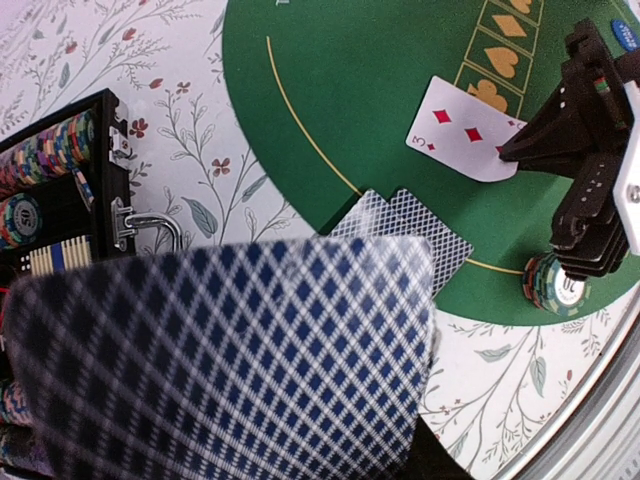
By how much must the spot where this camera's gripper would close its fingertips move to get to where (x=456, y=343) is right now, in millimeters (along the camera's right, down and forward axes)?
(91, 19, 110)

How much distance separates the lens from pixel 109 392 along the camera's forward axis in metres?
0.035

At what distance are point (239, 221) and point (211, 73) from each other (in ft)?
0.384

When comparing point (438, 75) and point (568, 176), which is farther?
point (438, 75)

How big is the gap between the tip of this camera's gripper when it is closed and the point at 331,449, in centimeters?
4.4

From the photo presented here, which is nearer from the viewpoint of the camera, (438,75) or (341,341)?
(341,341)

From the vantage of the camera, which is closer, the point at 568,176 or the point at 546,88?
the point at 568,176

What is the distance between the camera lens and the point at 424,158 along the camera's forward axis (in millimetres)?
215

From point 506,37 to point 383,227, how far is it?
7.94 inches

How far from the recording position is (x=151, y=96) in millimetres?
229

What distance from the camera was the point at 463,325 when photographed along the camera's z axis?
0.670 feet

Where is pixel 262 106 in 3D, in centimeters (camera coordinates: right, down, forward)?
(-3.8, -8.9, 22.3)

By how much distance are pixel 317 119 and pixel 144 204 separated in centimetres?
13.5

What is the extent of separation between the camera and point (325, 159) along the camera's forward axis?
21.7 centimetres

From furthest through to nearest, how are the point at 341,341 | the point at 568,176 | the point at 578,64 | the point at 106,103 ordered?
the point at 106,103 → the point at 568,176 → the point at 578,64 → the point at 341,341

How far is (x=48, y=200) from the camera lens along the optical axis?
0.697ft

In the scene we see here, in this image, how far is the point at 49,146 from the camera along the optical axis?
18.1 centimetres

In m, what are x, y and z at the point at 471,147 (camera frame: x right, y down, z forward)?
(0.107, -0.061, 0.214)

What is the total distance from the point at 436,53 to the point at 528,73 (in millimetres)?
82

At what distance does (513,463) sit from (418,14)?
36.2cm

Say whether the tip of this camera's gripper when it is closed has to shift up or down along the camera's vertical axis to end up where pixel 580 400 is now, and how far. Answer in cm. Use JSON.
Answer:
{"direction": "down", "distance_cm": 9.2}

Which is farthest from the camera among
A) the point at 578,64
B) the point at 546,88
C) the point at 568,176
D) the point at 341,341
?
the point at 546,88

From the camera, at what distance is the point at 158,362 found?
39 millimetres

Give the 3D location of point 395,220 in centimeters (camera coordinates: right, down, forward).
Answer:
(4.8, -0.9, 20.7)

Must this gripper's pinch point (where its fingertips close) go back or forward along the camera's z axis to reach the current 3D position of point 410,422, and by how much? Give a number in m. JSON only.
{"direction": "back", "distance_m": 0.035}

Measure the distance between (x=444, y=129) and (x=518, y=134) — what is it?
53 millimetres

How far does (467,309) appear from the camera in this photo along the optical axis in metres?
0.204
